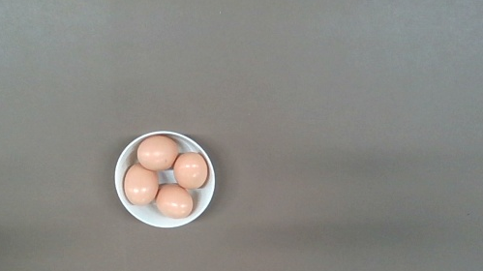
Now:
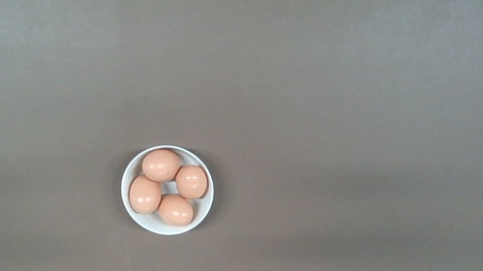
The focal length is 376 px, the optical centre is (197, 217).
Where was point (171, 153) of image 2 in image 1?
[169, 139]
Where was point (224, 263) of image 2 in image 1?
[226, 256]
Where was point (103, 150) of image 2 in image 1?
[94, 137]
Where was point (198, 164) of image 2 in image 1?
[198, 150]
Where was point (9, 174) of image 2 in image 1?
out of view
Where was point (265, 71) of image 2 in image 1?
[270, 48]
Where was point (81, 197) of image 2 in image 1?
[73, 188]
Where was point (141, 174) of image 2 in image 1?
[136, 163]
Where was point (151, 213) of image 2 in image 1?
[148, 204]
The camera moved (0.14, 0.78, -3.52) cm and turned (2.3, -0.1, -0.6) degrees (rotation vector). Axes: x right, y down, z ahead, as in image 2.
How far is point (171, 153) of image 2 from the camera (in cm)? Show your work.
Same point in image 1: (169, 139)
Lens distortion: small
With the camera's turn undone = (169, 139) rotated by (-2.3, 0.1, 0.6) degrees = (171, 154)
Parallax in y = 154 - 153 = 1 px, too small to triangulate
Estimated depth: about 48.5 cm
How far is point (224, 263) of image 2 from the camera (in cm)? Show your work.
Same point in image 1: (226, 256)
Lens distortion: small
With the camera's turn undone = (226, 256) rotated by (-2.3, 0.1, 0.6) degrees = (226, 272)
Parallax in y = 272 - 263 = 9 px, too small to triangulate
Estimated depth: about 57.1 cm
